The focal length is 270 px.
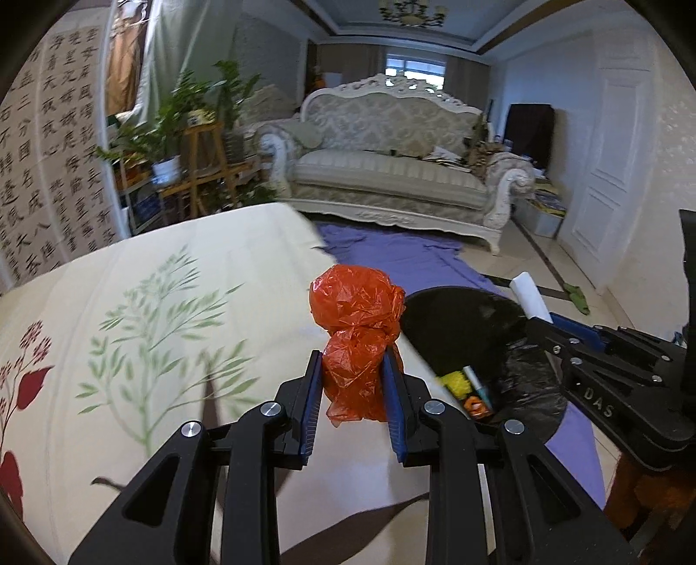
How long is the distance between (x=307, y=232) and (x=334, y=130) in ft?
6.573

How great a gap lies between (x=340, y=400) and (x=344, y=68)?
5990 mm

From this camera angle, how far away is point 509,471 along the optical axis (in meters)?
0.047

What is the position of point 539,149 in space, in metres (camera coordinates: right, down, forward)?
(2.181, -1.663, 2.192)

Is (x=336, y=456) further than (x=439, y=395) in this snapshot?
No

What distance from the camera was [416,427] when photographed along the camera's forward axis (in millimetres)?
71

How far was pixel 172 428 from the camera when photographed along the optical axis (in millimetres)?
134

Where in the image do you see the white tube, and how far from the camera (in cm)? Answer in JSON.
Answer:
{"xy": [531, 298], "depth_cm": 16.6}

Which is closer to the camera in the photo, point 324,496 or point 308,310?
point 324,496

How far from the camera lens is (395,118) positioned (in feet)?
5.926

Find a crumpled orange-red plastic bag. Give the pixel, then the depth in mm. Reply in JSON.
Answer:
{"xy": [356, 321], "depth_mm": 115}

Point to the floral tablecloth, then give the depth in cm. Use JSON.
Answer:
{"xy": [152, 304], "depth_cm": 22.5}

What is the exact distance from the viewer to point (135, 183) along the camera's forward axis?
99.8 cm

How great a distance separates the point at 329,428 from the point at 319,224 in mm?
1725

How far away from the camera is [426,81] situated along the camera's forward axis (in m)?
1.739

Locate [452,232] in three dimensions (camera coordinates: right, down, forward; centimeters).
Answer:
(72.5, -43.2, 179.5)

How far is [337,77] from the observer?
403.9 centimetres

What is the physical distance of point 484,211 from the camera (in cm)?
153.1

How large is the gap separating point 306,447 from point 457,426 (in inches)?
1.71
